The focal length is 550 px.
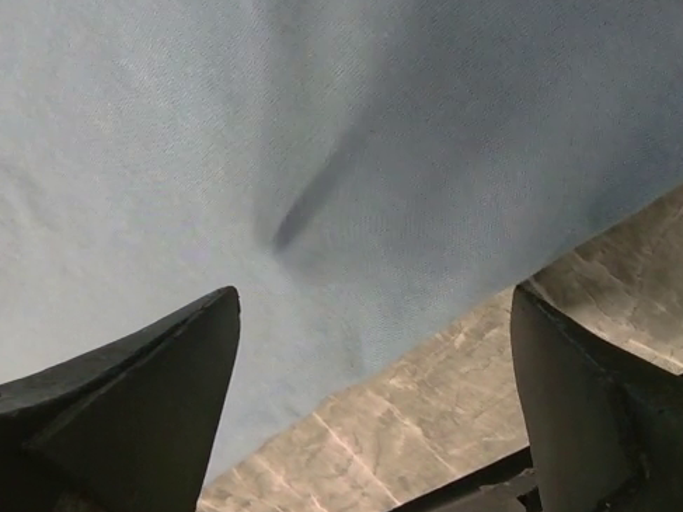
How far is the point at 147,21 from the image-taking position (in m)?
0.130

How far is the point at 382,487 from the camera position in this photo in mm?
232

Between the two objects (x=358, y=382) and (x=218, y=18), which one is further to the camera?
(x=358, y=382)

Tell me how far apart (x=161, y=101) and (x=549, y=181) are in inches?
3.84

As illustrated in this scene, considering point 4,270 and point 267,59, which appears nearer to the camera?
point 267,59

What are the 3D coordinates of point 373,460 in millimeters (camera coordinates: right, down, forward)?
(13, 81, 221)

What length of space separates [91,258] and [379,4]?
0.136 metres

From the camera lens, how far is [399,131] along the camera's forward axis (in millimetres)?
125

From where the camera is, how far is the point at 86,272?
0.660 feet

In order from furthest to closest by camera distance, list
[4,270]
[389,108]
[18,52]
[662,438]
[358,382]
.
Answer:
[4,270]
[358,382]
[18,52]
[389,108]
[662,438]

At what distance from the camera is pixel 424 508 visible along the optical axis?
232 millimetres

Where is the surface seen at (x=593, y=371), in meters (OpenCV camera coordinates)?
(0.041, 0.019, 0.087)

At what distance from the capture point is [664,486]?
0.062 m

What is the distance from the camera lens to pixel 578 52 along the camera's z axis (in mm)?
101

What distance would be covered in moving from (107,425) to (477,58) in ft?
0.306

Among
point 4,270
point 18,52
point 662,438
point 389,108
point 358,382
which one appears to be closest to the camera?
point 662,438

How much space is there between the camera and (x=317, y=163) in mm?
139

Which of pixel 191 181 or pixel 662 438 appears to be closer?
pixel 662 438

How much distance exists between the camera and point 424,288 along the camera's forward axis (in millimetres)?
153

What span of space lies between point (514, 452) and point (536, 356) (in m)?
0.087

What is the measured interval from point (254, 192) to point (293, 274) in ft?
0.094

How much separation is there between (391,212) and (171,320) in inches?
2.28

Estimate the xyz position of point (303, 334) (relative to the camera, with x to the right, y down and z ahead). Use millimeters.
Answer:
(-12, 25, 182)
